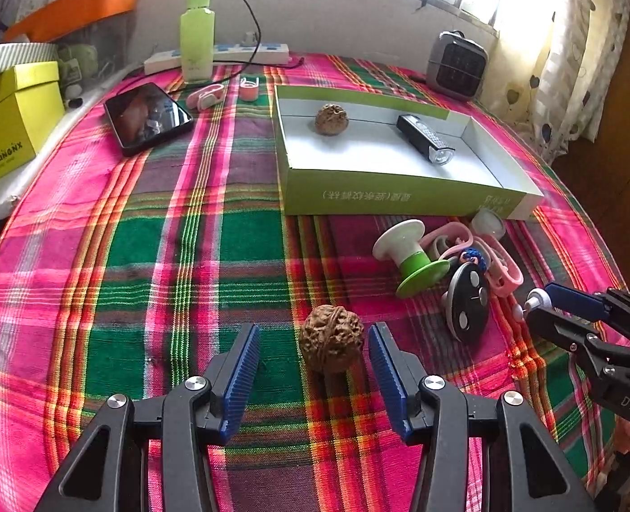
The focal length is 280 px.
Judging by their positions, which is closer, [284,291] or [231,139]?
[284,291]

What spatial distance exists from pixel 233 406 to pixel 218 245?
99mm

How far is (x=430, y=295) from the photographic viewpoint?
15.3 centimetres

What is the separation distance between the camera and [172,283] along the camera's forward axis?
0.134m

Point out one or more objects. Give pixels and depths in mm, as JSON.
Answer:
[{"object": "small heater", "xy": [458, 66], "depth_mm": 377}, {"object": "black-and-silver flashlight", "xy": [426, 139], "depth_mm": 228}, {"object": "green open box", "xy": [404, 198], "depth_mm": 174}, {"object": "phone", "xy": [148, 117], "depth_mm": 215}, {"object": "brown walnut", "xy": [332, 343], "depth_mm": 106}]

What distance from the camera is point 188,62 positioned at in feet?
0.895

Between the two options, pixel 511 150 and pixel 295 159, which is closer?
pixel 295 159

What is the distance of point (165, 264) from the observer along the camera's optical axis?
140mm

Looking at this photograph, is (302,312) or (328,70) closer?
(302,312)

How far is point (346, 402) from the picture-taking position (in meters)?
0.112

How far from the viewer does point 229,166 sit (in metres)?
0.193

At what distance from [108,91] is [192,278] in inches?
16.75

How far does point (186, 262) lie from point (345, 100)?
218 millimetres

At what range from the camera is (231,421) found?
0.228 feet

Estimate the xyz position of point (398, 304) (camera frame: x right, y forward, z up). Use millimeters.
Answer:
(46, 146, -27)

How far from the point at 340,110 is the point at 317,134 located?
3.1cm

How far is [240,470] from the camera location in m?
0.087

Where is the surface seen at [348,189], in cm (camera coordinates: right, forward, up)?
(2.0, 16.0, 3.9)
